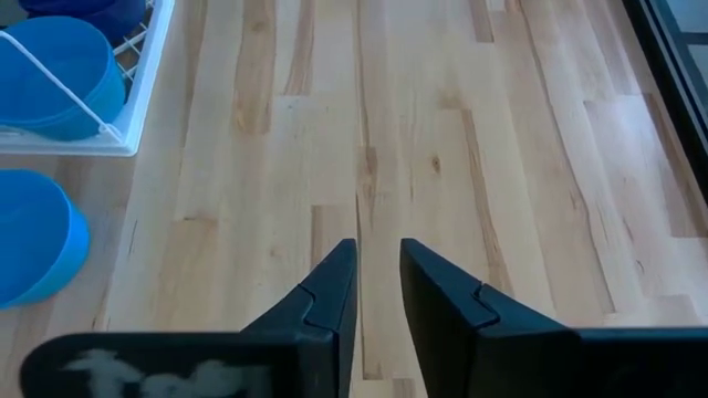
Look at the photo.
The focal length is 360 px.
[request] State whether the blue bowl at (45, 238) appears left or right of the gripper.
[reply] Left
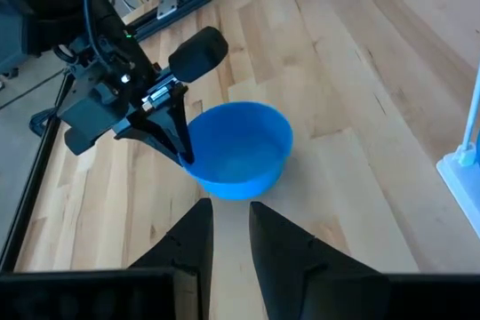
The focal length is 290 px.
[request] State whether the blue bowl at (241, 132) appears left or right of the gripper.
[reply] Right
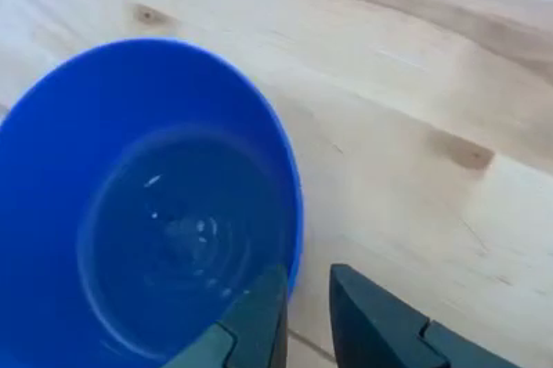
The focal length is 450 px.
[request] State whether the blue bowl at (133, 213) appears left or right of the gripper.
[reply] Left
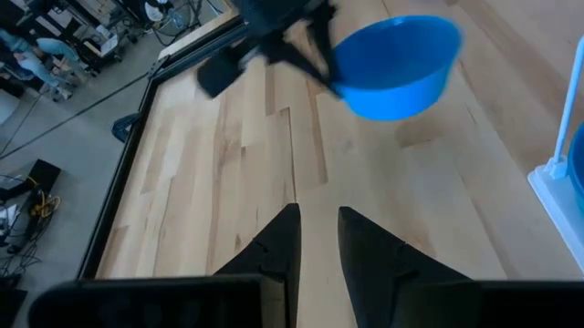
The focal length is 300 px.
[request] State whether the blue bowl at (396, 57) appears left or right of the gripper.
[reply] Right
